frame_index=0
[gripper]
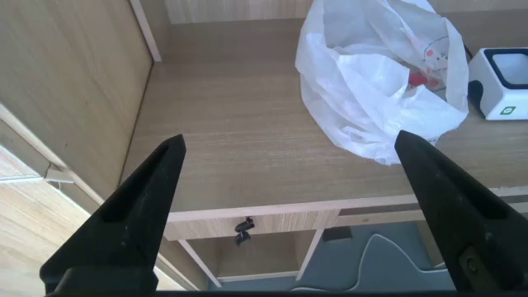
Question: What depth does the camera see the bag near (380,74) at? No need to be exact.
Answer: Estimated at 12 in.

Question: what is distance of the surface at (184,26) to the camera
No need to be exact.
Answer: About 23 in.

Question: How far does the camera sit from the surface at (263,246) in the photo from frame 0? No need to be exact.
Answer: 34 in.

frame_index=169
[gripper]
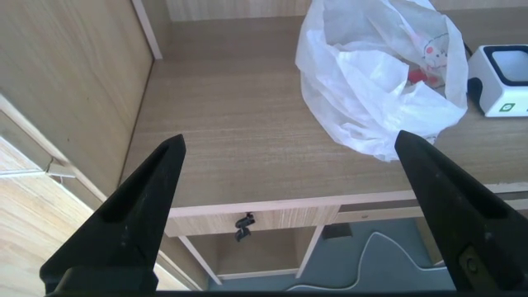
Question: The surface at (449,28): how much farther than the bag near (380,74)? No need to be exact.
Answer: Close to 4 in.

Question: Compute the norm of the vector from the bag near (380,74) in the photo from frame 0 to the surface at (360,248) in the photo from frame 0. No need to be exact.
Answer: Around 32 in.

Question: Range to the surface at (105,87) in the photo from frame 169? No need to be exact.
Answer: 13 in.

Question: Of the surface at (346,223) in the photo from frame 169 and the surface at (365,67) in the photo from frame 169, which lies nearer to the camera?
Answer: the surface at (365,67) in the photo from frame 169

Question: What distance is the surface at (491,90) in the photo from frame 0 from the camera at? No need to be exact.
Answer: About 16 in.

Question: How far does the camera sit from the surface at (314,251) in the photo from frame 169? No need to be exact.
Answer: 38 in from the camera.

